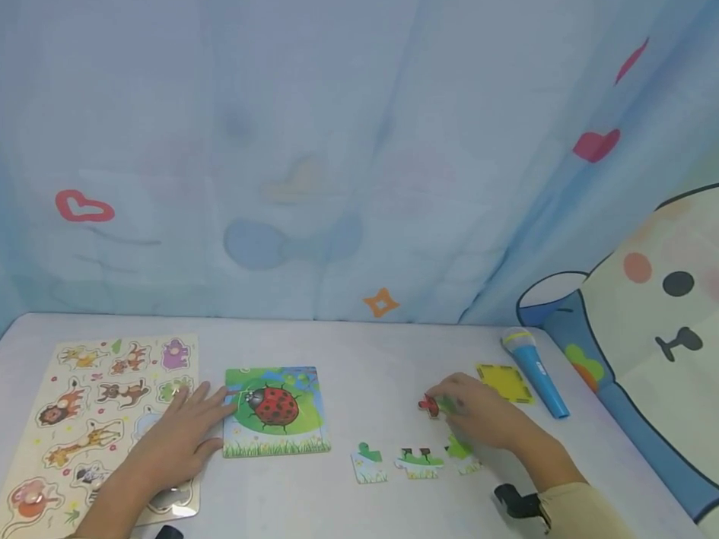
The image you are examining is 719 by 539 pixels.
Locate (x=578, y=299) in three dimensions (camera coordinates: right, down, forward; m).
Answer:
(0.403, 0.062, 0.781)

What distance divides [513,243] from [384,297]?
0.753ft

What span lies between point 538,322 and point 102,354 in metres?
0.825

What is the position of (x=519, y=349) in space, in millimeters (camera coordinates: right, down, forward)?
(287, 163, 746)

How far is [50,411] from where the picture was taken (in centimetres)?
45.2

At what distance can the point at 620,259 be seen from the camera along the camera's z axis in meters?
0.711

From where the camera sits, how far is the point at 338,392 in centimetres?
59.8

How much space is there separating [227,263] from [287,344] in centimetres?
20.3

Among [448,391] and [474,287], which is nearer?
[448,391]

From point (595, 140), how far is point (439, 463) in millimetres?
533

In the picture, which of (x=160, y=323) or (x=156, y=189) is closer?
(x=156, y=189)

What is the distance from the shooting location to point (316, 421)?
54.9 cm

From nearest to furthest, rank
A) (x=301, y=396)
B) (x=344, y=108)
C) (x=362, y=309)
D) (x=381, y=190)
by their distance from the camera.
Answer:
(x=344, y=108) < (x=381, y=190) < (x=301, y=396) < (x=362, y=309)

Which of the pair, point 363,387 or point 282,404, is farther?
point 363,387

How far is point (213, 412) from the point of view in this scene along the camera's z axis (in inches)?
19.58

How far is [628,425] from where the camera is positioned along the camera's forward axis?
26.64 inches

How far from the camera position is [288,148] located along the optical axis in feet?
1.422

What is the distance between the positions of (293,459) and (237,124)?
1.575 feet

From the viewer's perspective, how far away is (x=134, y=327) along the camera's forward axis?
23.71 inches

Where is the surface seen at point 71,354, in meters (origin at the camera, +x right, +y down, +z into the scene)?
(-0.452, 0.149, 0.524)

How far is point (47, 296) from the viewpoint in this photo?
1.759ft

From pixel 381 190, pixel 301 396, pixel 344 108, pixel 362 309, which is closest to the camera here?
pixel 344 108

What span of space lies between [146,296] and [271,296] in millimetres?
216
